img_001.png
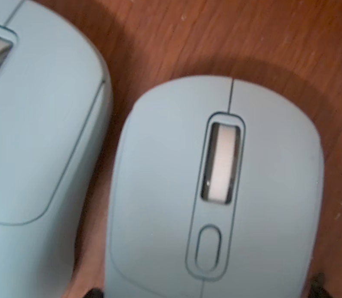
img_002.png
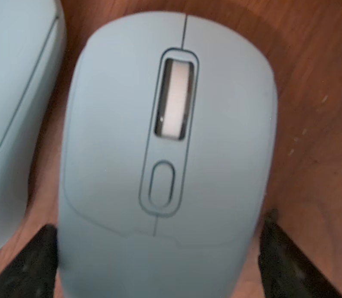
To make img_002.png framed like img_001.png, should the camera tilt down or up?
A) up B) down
A
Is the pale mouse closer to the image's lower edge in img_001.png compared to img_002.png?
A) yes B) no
A
